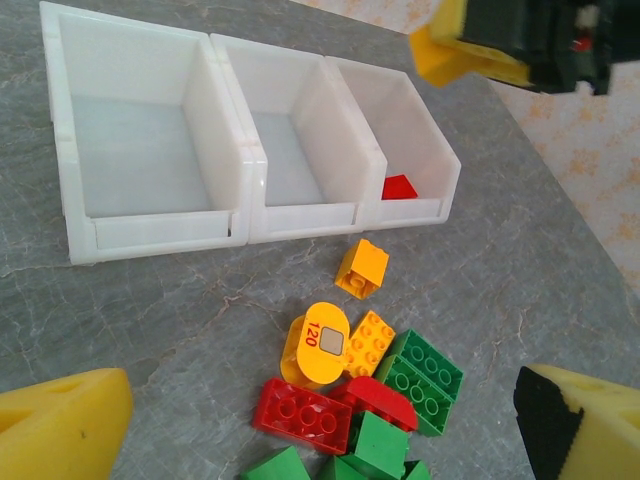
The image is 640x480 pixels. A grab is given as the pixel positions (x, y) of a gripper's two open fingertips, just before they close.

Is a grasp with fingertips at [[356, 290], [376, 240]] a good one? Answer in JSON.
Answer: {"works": false, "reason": "blocked"}

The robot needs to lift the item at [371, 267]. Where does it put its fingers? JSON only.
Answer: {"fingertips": [[326, 259], [383, 293]]}

